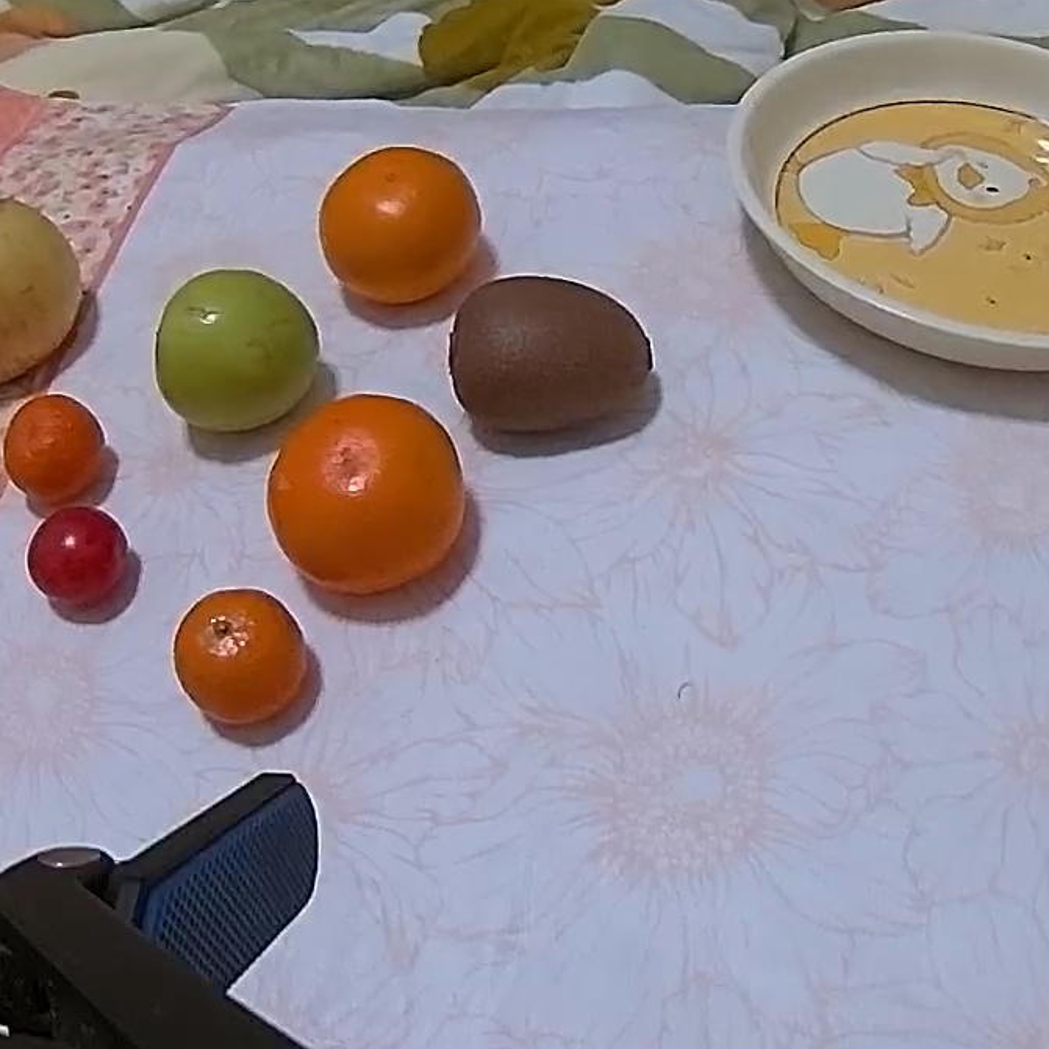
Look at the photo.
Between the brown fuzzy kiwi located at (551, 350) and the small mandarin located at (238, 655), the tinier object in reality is the small mandarin.
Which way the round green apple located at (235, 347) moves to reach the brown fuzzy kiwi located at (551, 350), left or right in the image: right.
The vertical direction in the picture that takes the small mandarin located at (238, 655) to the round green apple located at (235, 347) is up.
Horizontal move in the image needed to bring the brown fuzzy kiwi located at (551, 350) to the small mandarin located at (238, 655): left.
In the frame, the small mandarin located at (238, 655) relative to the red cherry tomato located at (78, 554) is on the right.
